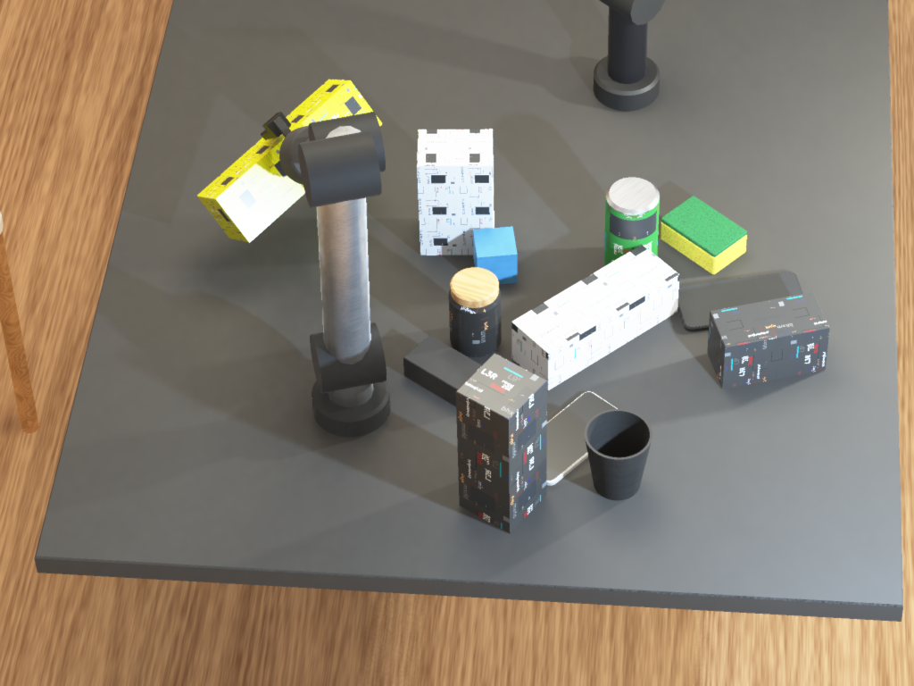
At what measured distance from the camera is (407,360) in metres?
3.410

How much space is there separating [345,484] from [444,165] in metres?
0.428

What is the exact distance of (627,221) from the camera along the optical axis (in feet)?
11.365

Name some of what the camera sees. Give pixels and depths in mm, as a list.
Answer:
- block [496, 253]: 3509 mm
- box [502, 442]: 3154 mm

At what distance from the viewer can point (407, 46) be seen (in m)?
3.865

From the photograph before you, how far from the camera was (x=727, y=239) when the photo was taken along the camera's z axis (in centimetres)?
353.6

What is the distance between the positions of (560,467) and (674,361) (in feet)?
0.745

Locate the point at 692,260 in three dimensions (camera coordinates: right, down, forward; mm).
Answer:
(296, -104, 3561)

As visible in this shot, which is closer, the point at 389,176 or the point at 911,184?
the point at 389,176

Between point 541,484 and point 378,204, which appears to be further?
point 378,204

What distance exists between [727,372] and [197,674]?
1.113 meters

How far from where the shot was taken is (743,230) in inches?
139.66

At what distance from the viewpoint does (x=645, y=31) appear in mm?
3701

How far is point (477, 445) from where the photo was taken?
125.55 inches

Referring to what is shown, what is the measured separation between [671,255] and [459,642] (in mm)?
847

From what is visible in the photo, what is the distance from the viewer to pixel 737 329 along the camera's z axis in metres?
3.376

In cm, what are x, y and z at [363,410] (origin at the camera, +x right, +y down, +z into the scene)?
(-11.0, 8.0, 335.1)
